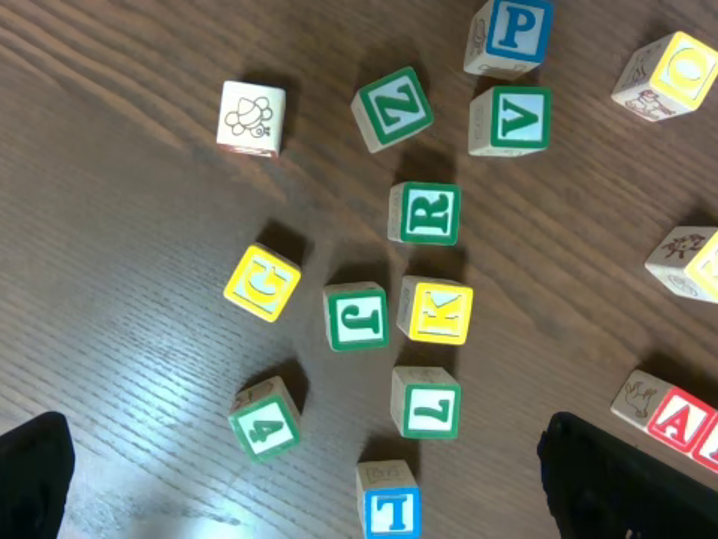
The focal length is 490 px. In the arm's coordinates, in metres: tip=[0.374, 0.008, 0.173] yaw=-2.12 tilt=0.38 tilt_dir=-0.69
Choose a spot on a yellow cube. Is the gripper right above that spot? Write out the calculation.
Yellow cube: at (264, 282)
Spot straight below the gripper: (283, 312)
Error right in the image ~ -0.010 m
Error up in the image ~ 0.016 m
Image right, in the arm's axes = (cos(yaw), sin(yaw)) = (cos(-2.12), sin(-2.12)) = (-0.522, -0.853)
Image up, in the arm's axes = (-sin(yaw), cos(yaw)) = (0.853, -0.522)
Move = error right * image right + error up * image up = -0.010 * (-0.522, -0.853) + 0.016 * (0.853, -0.522) = (0.019, 0.000) m
New position = tip + move = (0.374, 0.008) + (0.019, 0.000) = (0.393, 0.008) m
Length of the move = sqrt(0.019**2 + 0.000**2) = 0.019 m
Lined up (within 0.02 m)? 0.019 < 0.02, so yes
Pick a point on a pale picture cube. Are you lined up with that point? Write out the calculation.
Pale picture cube: at (250, 104)
Spot straight below the gripper: (283, 312)
Error right in the image ~ -0.017 m
Error up in the image ~ 0.104 m
Image right, in the arm's axes = (cos(yaw), sin(yaw)) = (cos(-2.12), sin(-2.12)) = (-0.522, -0.853)
Image up, in the arm's axes = (-sin(yaw), cos(yaw)) = (0.853, -0.522)
Move = error right * image right + error up * image up = -0.017 * (-0.522, -0.853) + 0.104 * (0.853, -0.522) = (0.098, -0.040) m
New position = tip + move = (0.374, 0.008) + (0.098, -0.040) = (0.472, -0.032) m
Length of the move = sqrt(0.098**2 + (-0.040)**2) = 0.106 m
Lined up (within 0.02 m)? 0.106 >= 0.02, so no
